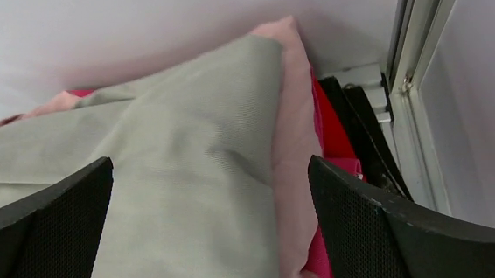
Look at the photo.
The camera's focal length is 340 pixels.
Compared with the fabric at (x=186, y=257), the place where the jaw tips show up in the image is higher.
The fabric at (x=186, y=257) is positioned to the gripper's left.
